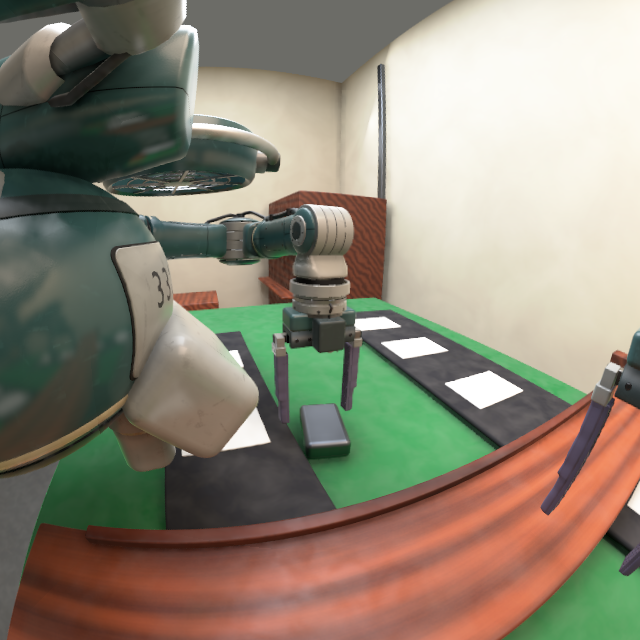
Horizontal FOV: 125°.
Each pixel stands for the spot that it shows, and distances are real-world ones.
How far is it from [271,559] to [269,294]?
2.092 meters

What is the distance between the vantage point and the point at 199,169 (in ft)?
0.952

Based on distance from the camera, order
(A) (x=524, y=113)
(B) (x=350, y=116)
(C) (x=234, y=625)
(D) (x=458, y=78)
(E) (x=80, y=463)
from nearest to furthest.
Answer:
1. (C) (x=234, y=625)
2. (E) (x=80, y=463)
3. (A) (x=524, y=113)
4. (D) (x=458, y=78)
5. (B) (x=350, y=116)

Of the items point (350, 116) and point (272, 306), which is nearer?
point (272, 306)

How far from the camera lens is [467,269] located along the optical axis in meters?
1.146

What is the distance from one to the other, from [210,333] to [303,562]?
0.667 feet

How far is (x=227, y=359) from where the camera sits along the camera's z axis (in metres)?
0.191

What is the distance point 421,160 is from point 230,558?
5.323ft

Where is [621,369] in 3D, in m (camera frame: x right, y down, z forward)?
(0.186, 0.031, 0.110)

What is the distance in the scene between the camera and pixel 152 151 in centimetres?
14.2

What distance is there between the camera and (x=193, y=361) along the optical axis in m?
0.153

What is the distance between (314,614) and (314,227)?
0.325 meters

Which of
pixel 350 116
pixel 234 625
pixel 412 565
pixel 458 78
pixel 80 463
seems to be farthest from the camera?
pixel 350 116

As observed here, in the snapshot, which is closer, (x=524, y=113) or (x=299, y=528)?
(x=299, y=528)

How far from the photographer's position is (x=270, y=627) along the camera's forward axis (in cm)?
10.6

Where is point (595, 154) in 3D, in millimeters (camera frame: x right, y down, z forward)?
(857, -515, 514)

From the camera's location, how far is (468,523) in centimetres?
18.0

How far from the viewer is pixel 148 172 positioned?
26.6 centimetres

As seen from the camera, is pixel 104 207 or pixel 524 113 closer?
pixel 104 207

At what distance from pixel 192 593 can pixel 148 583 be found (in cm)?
3.4

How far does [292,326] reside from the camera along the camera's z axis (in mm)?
319

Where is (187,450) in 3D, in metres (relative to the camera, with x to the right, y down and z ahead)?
(-0.086, 0.085, 0.165)

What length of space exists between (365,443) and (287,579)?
260 mm
